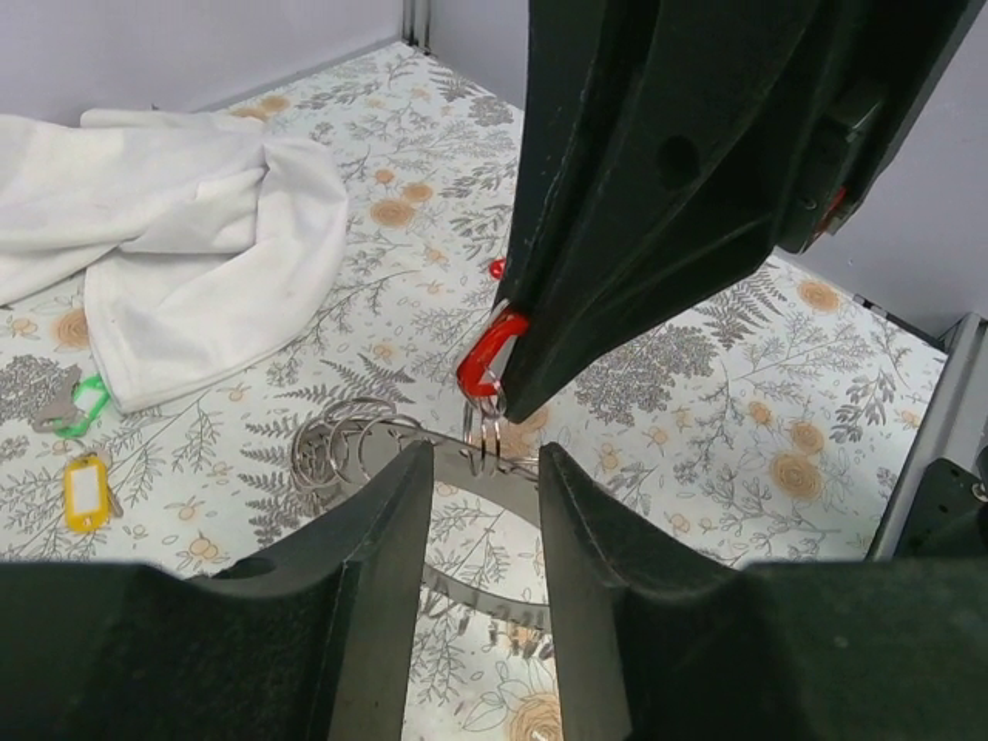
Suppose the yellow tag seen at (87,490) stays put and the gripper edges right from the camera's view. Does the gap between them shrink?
no
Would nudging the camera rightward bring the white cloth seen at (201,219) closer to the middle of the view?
no
